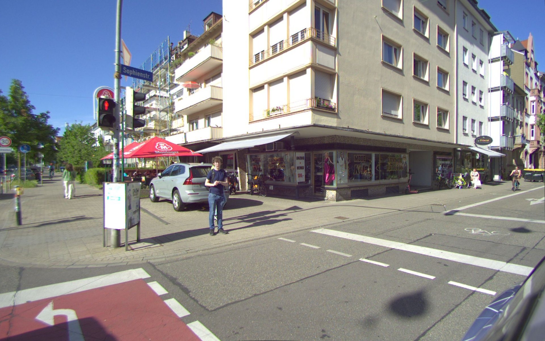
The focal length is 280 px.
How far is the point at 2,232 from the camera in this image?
6.96 metres

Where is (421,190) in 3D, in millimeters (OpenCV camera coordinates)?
(9339, 1355, 17234)

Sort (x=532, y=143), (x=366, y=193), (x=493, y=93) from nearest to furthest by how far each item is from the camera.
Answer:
(x=366, y=193) < (x=493, y=93) < (x=532, y=143)

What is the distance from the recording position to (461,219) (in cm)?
835

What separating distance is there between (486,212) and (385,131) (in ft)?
17.7

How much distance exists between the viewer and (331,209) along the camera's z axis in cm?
1016

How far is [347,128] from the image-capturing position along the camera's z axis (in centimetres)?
1095

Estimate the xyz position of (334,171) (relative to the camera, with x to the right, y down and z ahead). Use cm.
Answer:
(290, 17, 1244)

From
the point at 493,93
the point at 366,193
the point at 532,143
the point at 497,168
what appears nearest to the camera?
the point at 366,193

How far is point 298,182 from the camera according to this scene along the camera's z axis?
14.2 m

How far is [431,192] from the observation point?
16.4m

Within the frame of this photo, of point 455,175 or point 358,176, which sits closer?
point 358,176

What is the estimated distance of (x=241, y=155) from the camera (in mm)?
17731

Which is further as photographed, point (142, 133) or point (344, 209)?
point (142, 133)

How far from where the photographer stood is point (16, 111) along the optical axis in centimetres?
2088

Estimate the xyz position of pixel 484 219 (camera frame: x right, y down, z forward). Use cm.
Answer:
(623, 145, 815)

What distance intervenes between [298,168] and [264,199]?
6.83 feet

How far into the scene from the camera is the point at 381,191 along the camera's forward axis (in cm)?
1478

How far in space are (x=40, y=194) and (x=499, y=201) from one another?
2257 cm

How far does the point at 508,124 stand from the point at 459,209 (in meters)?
26.4

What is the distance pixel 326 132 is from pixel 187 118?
1655 centimetres

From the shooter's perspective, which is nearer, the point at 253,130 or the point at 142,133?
the point at 253,130

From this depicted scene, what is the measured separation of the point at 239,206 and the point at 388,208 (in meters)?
5.58
